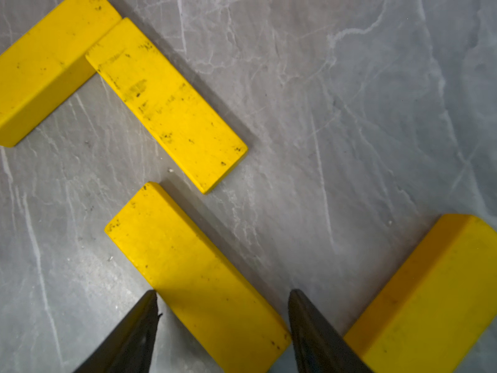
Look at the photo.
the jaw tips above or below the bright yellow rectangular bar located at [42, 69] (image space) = Below
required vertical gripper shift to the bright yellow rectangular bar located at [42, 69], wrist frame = 9 centimetres up
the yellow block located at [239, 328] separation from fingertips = 1 centimetre
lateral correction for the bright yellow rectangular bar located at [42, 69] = Left
